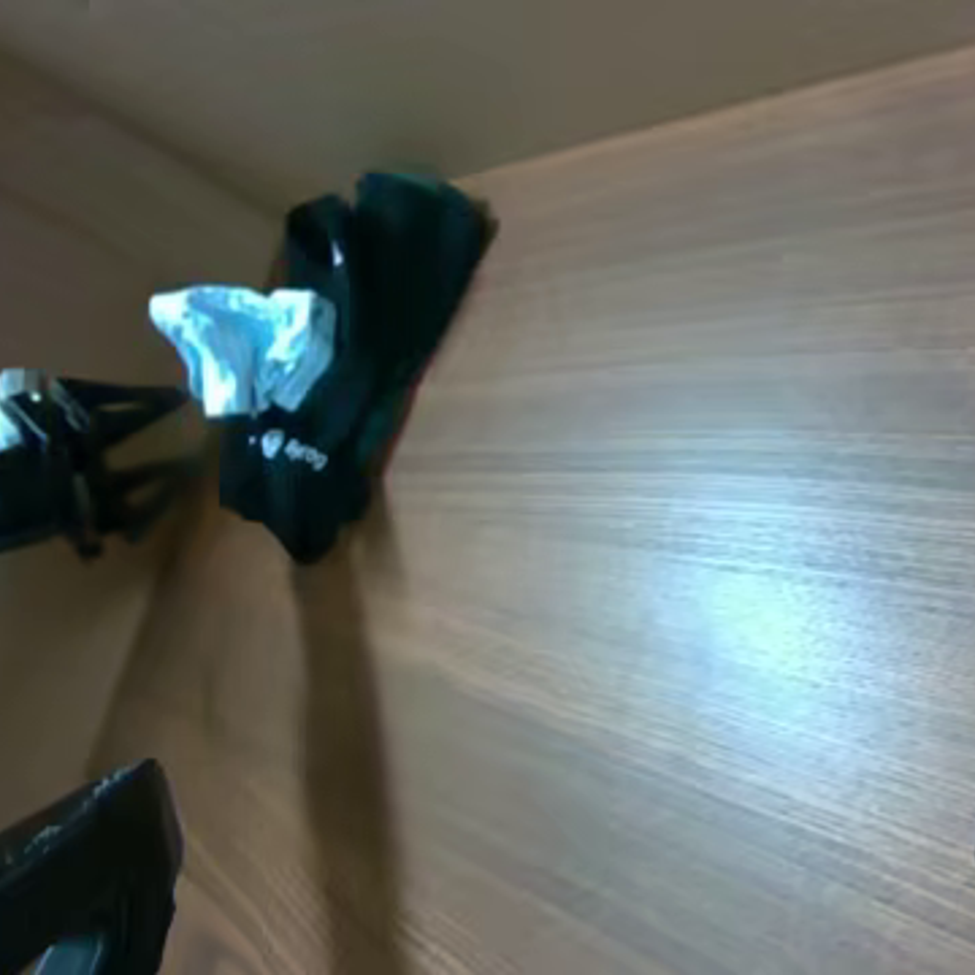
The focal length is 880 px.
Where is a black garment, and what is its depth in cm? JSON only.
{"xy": [383, 253], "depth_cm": 64.9}
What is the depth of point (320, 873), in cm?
55.6
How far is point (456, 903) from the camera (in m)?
0.475
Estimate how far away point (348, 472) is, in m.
0.653
